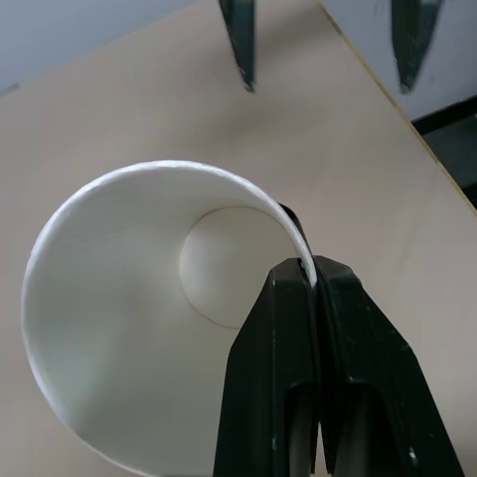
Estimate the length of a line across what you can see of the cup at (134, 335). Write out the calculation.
Real size ≈ 6.3 cm
Edge pixels: (79, 437), (225, 171)
Size in pixels = √((225 - 79)² + (437 - 171)²) = 303 px
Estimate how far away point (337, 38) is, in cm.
41.9
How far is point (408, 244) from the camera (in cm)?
30.0
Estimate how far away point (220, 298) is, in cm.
15.5
